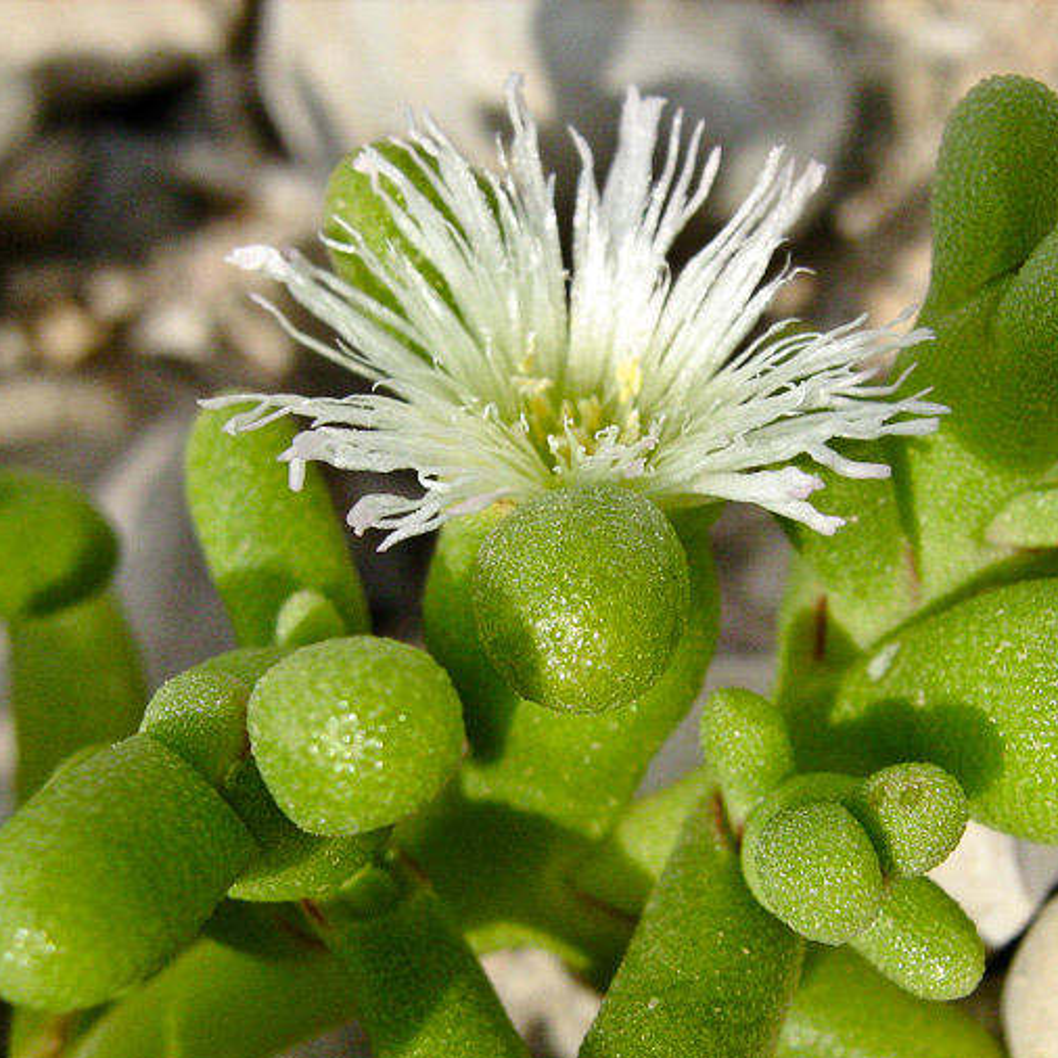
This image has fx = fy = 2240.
### The length of the white flower is what? I need it in centimetres. Number only.
2.2

